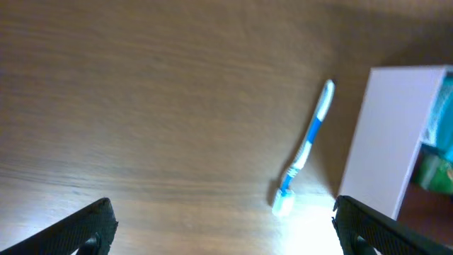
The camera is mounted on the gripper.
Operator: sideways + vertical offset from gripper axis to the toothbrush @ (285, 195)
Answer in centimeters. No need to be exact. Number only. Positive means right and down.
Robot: +8, +15
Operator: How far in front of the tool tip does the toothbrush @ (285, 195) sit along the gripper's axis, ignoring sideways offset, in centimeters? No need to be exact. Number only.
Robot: 17
